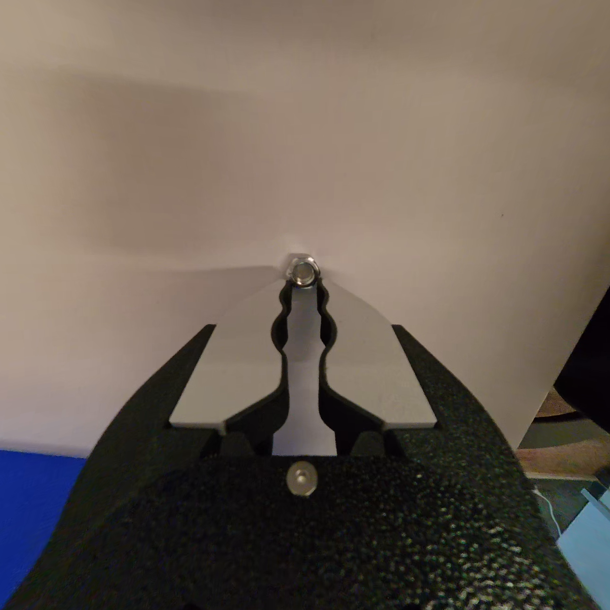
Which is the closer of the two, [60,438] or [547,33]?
[547,33]

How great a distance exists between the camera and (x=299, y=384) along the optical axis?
17.0 centimetres

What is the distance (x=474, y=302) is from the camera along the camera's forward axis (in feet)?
0.51

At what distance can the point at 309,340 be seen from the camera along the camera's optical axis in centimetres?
15.8

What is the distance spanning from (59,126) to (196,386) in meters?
0.13

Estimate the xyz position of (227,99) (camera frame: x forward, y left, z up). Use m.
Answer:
(0.112, 0.034, 0.090)

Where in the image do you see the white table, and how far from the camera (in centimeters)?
(297,132), 11.8 centimeters

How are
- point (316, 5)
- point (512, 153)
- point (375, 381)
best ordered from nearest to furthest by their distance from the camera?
point (375, 381), point (316, 5), point (512, 153)

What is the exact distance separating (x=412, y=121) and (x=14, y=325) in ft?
0.77

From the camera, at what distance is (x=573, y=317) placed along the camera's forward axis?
16.2 centimetres

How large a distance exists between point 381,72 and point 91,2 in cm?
11.7

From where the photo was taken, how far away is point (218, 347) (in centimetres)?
8.6

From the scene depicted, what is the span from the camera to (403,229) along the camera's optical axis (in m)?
0.14

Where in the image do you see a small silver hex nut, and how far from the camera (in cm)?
(303,272), 13.6 cm

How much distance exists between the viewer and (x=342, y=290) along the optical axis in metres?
0.12

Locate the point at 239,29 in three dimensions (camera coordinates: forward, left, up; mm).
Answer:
(104, 27, 112)

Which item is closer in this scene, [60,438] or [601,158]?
[601,158]

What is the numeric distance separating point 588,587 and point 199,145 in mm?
2639

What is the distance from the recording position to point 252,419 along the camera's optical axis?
66mm
